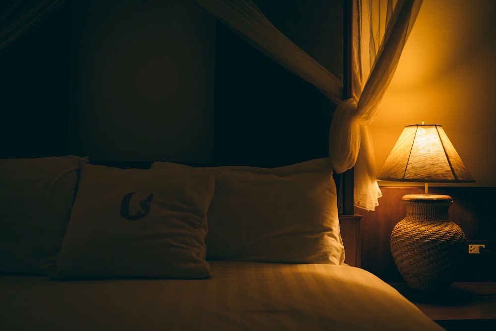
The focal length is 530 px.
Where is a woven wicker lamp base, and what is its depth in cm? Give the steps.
Pixel: (427, 243)
Endpoints: (426, 194), (428, 290)
Size in the image = sqrt((428 - 426)**2 + (290 - 194)**2) = 96 px
Physical size ~ 34.5 cm
Distance = focal length * physical size / size in the image = 530 * 34.5 / 96 = 190.5 cm
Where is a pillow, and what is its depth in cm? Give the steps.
Pixel: (273, 214)
Endpoints: (151, 166), (339, 223)
Size in the image = sqrt((339 - 151)**2 + (223 - 166)**2) = 196 px
Physical size ~ 67.3 cm
Distance = focal length * physical size / size in the image = 530 * 67.3 / 196 = 182.0 cm
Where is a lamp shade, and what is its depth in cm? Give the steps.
Pixel: (424, 158)
Endpoints: (389, 155), (462, 162)
Size in the image = sqrt((462 - 389)**2 + (162 - 155)**2) = 73 px
Physical size ~ 27.5 cm
Distance = focal length * physical size / size in the image = 530 * 27.5 / 73 = 199.7 cm
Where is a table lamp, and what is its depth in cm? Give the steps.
Pixel: (426, 212)
Endpoints: (423, 123), (429, 290)
Size in the image = sqrt((429 - 423)**2 + (290 - 123)**2) = 167 px
Physical size ~ 61.3 cm
Distance = focal length * physical size / size in the image = 530 * 61.3 / 167 = 194.5 cm
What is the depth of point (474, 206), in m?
2.222
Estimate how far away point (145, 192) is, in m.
1.655
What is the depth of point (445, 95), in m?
2.243
